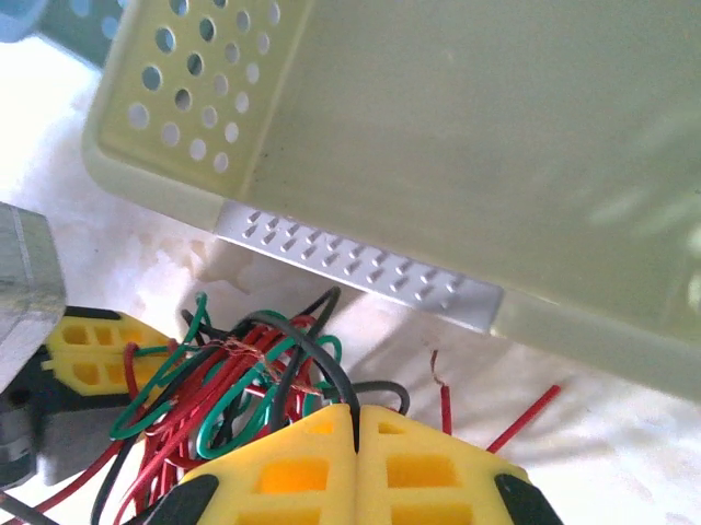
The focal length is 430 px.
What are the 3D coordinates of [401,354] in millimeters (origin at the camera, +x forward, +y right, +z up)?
(184, 22, -37)

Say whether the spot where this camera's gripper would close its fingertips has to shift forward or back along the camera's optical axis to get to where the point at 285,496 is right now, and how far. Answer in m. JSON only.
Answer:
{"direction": "back", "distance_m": 0.035}

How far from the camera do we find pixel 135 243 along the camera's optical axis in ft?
0.789

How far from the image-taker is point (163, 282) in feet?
0.756

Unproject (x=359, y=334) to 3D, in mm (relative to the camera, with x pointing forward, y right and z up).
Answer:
(191, 4, -30)

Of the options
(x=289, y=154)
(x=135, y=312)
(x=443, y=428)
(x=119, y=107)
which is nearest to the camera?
(x=119, y=107)

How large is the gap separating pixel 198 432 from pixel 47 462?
0.057 meters

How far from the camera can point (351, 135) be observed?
0.664 ft

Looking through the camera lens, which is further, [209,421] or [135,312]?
[135,312]

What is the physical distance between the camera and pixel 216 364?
16.1cm

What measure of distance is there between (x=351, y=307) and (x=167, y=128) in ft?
0.346

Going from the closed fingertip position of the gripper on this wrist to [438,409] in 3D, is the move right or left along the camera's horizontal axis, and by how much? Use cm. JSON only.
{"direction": "right", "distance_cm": 3.5}

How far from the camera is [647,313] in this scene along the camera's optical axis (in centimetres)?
15.4

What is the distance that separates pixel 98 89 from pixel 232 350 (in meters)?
0.102

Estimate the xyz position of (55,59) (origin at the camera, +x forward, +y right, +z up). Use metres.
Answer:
(0.283, -0.196, 0.138)

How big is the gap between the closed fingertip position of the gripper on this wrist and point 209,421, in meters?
0.079

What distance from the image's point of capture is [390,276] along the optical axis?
4.09 inches

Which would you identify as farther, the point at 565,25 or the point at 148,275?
the point at 148,275

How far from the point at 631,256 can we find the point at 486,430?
0.085 metres

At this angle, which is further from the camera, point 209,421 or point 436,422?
point 436,422

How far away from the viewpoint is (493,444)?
6.55 inches

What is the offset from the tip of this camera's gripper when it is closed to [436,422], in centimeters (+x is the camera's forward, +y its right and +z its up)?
(8.2, 3.4, -2.8)

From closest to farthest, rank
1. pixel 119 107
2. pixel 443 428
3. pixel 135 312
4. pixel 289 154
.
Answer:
pixel 119 107 → pixel 443 428 → pixel 289 154 → pixel 135 312

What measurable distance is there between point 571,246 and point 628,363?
0.088m

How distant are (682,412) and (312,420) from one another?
5.58 inches

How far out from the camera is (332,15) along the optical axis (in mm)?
214

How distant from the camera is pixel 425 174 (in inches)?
7.41
